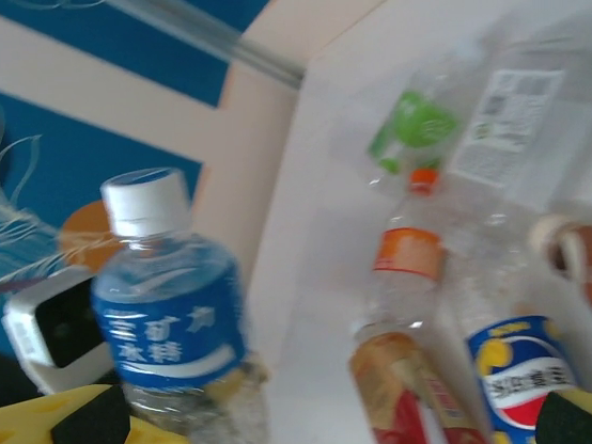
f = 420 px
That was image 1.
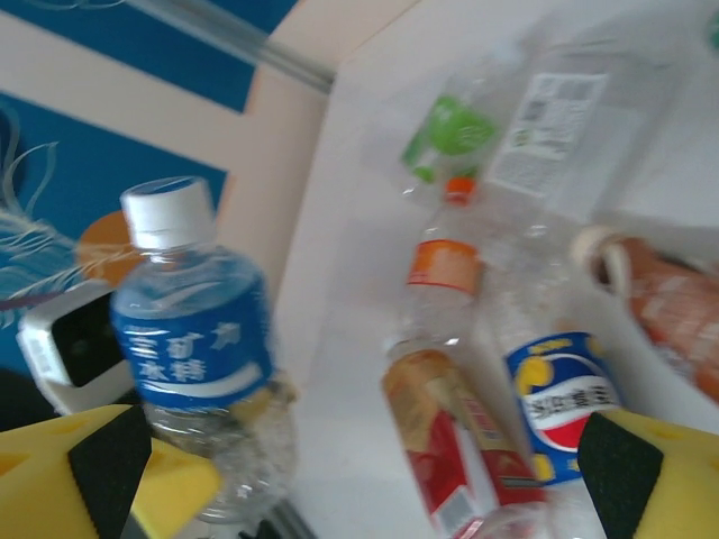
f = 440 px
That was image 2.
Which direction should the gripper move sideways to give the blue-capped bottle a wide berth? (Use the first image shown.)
right

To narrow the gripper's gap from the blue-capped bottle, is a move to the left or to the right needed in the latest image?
left

